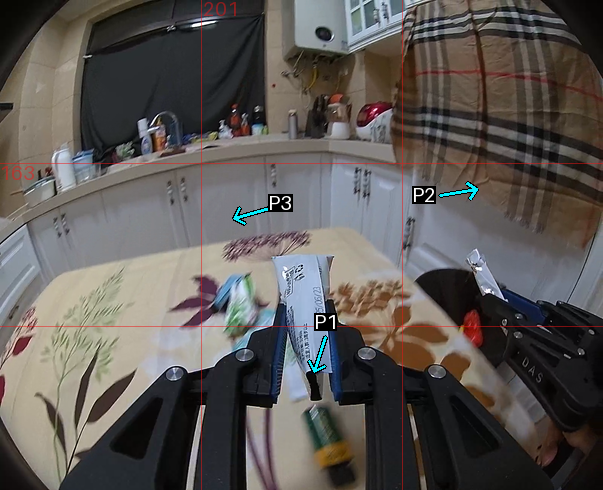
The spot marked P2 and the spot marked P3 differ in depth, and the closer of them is the spot marked P2.
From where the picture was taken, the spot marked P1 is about 8.2 centimeters away.
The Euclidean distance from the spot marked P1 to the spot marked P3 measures 113.7 centimeters.
